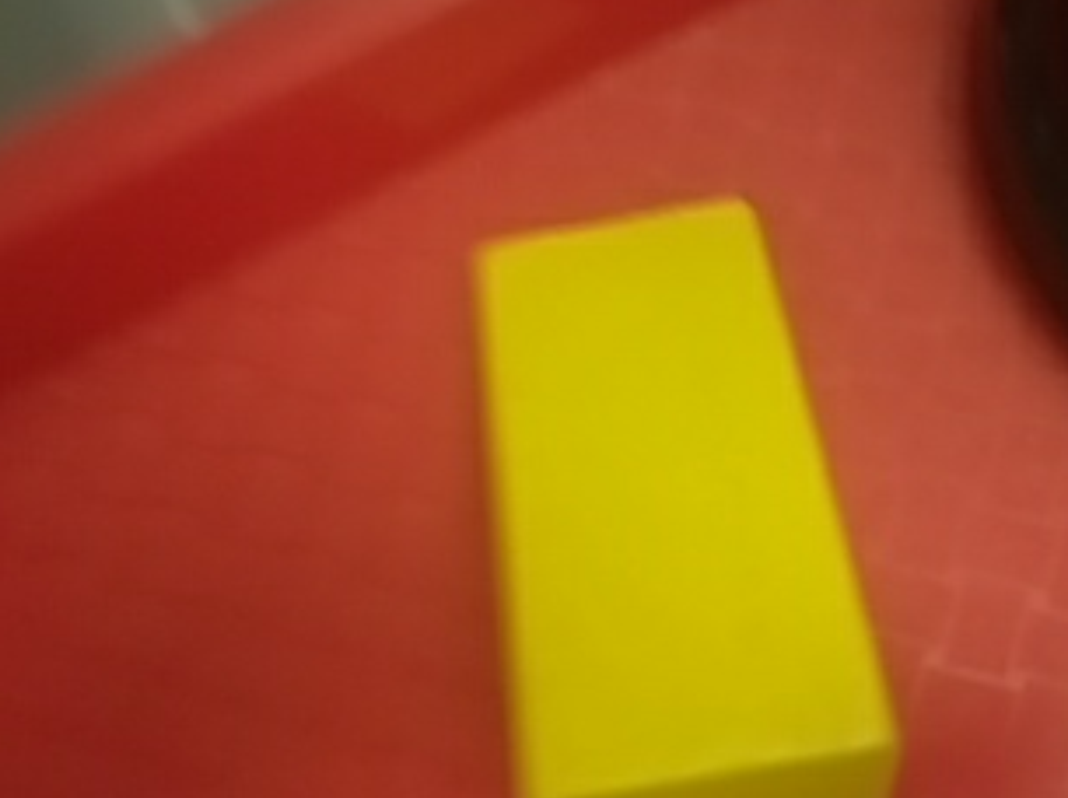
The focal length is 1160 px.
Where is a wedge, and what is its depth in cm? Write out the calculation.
Location: (674, 544)
Endpoints: (498, 570), (843, 511)
Span in the image = sqrt((843 - 498)^2 + (570 - 511)^2) = 350 px
Physical span ≈ 3.0 cm
Distance = focal length * physical span / span in the image = 1160 * 3.0 / 350 = 9.9 cm
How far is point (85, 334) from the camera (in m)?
0.122
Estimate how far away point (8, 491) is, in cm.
12.1
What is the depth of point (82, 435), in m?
0.122
